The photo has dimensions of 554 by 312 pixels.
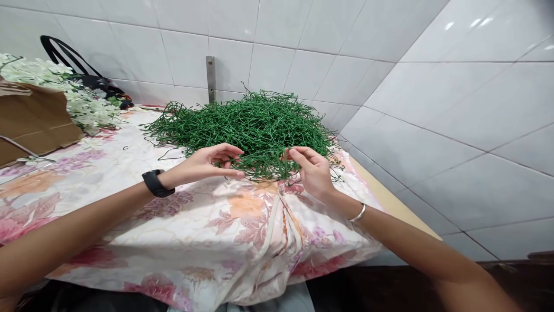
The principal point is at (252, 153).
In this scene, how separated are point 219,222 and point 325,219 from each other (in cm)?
18.0

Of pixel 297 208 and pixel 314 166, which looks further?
pixel 297 208

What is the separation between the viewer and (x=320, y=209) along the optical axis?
0.251 metres

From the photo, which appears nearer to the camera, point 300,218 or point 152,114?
point 300,218

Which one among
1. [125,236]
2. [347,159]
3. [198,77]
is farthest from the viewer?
[198,77]

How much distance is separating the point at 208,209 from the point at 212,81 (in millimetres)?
605

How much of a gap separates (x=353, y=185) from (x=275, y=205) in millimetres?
208

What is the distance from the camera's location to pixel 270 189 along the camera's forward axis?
0.898ft

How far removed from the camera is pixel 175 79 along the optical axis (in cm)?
54.5

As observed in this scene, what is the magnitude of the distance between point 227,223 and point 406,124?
0.682 metres

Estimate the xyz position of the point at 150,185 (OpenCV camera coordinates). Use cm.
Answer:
(-13.3, 5.6, 17.9)

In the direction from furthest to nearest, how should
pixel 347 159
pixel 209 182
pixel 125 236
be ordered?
pixel 347 159
pixel 209 182
pixel 125 236

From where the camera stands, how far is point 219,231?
20.4 centimetres

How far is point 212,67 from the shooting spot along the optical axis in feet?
1.668

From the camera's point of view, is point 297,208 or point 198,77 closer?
point 297,208

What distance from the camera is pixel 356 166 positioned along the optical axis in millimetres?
387

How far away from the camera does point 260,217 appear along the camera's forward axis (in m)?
0.223

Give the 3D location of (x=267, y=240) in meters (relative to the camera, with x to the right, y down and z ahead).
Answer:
(0.023, 0.170, 0.202)

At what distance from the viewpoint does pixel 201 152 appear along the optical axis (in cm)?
21.1

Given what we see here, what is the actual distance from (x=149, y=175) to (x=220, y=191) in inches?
4.95

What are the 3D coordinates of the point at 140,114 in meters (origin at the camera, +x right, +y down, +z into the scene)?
(-0.435, -0.201, 0.532)

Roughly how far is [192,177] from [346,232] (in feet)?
0.891

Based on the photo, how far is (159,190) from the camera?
0.594ft
